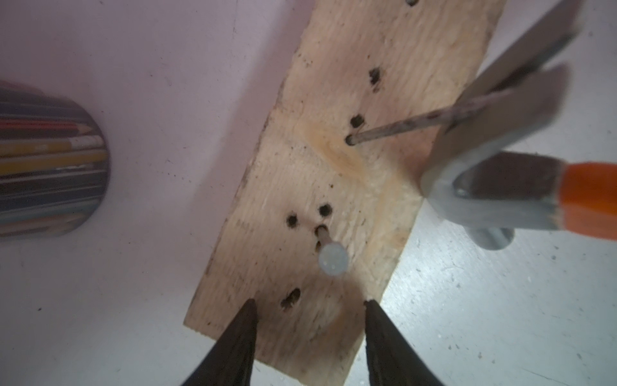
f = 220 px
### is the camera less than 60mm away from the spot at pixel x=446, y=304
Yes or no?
No.

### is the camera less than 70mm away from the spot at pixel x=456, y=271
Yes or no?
No.

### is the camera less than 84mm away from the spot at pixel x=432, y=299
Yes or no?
No.

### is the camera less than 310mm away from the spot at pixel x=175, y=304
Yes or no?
Yes.

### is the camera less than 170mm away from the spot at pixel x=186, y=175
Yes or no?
Yes.

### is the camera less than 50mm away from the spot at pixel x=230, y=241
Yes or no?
No.

